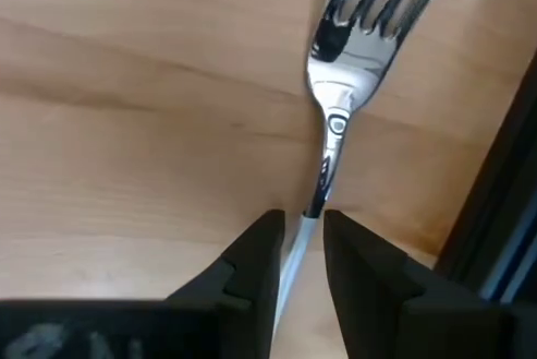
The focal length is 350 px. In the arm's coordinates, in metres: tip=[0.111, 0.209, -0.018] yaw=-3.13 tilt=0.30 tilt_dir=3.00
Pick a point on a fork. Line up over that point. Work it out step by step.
Fork: at (342, 55)
Going straight down, the gripper lands at: (304, 223)
Gap right in the image: about 0.010 m
Gap up in the image: about 0.049 m
Image right, in the arm's axes = (cos(yaw), sin(yaw)) = (cos(-3.13), sin(-3.13)) = (-1.000, -0.012)
Image up, in the arm's axes = (-sin(yaw), cos(yaw)) = (0.012, -1.000)
Move = gap right * image right + gap up * image up = 0.010 * (-1.000, -0.012) + 0.049 * (0.012, -1.000) = (-0.009, -0.049) m
Target = tip + move = (0.111, 0.209) + (-0.009, -0.049) = (0.102, 0.160) m
Length of the move = sqrt((-0.009)^2 + (-0.049)^2) = 0.050 m
Lined up to begin with (within 0.02 m)? 0.050 >= 0.02, so no
